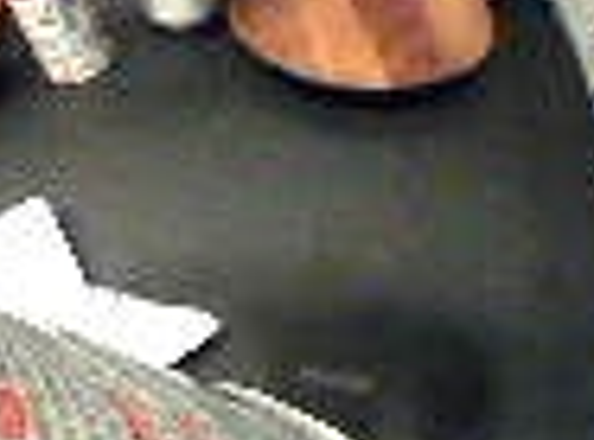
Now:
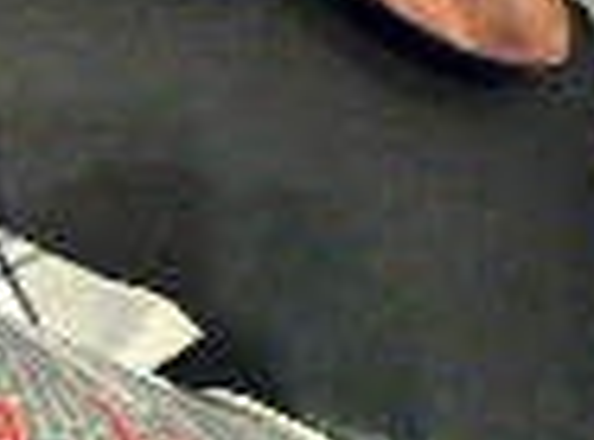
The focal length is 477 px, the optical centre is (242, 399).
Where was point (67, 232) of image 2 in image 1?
[140, 285]
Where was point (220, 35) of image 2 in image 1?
[217, 140]
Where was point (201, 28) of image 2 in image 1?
[204, 139]
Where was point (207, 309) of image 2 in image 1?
[228, 313]
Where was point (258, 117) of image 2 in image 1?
[249, 188]
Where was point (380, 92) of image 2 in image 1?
[336, 142]
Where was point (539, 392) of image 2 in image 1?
[510, 325]
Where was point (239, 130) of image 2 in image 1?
[237, 200]
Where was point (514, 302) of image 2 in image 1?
[472, 261]
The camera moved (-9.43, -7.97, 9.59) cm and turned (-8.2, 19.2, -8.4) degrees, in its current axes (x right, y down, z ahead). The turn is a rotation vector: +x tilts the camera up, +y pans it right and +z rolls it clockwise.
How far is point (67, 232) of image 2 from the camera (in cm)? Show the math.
Match in image 1: (140, 285)
Lens distortion: too large to triangulate
Depth by eye ≈ 20.7 cm
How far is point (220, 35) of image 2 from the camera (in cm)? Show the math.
Match in image 1: (217, 140)
Lens distortion: too large to triangulate
Depth by eye ≈ 23.9 cm
